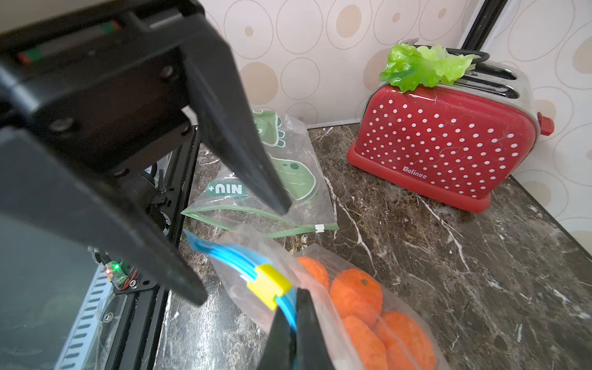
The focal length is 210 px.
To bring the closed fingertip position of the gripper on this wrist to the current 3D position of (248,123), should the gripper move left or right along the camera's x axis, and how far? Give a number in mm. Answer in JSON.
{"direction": "left", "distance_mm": 22}

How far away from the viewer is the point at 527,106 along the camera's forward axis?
28.6 cm

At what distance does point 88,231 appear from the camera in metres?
0.066

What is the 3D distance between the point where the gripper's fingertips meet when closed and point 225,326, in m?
0.278

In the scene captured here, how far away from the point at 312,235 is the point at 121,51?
1.168 feet

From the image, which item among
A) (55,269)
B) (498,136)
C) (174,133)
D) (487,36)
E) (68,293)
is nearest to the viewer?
(174,133)

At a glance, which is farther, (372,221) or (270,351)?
(372,221)

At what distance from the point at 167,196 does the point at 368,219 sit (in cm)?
41.7

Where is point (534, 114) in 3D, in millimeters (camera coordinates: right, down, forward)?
(330, -89, 285)

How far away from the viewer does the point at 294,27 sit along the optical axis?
45.8 centimetres

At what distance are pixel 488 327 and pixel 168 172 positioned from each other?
25.30 inches

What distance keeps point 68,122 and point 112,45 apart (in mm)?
29

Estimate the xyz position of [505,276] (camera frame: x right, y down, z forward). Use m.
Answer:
(0.343, 0.142, 0.337)

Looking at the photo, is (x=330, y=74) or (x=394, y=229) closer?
(x=394, y=229)

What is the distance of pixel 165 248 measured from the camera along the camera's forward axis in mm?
77

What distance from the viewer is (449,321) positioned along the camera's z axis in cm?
30.2

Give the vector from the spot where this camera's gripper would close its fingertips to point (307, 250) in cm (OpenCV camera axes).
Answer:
(2.2, 6.1, 27.6)

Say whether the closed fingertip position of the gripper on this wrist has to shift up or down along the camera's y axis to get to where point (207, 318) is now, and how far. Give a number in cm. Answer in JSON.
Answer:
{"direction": "down", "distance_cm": 14.0}

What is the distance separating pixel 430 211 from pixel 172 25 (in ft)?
1.542

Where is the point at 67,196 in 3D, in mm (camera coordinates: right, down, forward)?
(-70, 4, 63)

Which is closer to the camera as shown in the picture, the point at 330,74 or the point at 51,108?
the point at 51,108

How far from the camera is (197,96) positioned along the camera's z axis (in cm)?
9.6

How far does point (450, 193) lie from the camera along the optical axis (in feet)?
1.278

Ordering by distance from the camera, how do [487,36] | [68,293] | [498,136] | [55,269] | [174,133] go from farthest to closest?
[487,36] > [55,269] > [68,293] > [498,136] > [174,133]

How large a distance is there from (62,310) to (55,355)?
0.058 meters

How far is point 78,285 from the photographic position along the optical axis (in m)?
0.344

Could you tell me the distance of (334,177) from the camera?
1.541 ft
